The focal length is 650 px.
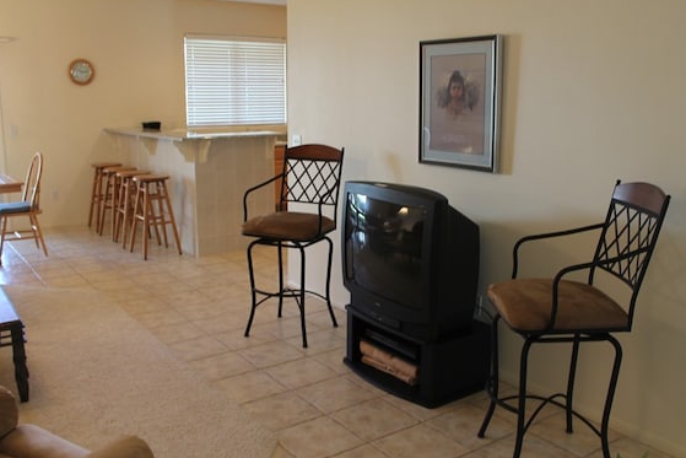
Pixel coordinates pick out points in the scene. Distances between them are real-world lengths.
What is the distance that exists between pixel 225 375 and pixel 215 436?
0.63 metres

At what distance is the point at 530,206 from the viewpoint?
9.85 ft

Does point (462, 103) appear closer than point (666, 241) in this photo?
No

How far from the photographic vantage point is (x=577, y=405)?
2938 mm

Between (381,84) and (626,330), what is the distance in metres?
2.06

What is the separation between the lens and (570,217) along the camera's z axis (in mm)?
2841

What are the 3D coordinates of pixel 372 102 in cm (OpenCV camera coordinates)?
(18, -75, 385)

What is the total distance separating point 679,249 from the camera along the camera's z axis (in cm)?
248

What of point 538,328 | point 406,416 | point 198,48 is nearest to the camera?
point 538,328

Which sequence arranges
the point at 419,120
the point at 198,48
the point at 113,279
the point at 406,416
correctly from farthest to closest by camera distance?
the point at 198,48 > the point at 113,279 > the point at 419,120 > the point at 406,416

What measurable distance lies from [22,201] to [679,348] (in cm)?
577

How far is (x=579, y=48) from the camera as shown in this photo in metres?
2.71

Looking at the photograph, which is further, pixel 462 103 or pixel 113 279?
pixel 113 279

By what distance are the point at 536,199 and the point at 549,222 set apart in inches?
4.9

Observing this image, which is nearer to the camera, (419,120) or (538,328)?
(538,328)

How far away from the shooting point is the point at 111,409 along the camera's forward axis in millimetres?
2941

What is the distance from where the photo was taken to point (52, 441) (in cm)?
187

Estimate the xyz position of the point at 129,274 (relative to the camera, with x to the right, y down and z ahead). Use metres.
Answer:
(-1.73, 0.37, 5.22)

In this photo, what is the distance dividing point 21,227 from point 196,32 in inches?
118

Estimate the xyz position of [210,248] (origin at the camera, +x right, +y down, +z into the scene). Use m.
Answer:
(-1.20, 0.18, 5.83)

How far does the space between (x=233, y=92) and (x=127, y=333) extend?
495 cm

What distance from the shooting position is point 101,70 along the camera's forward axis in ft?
23.4

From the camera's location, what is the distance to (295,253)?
4.89 meters
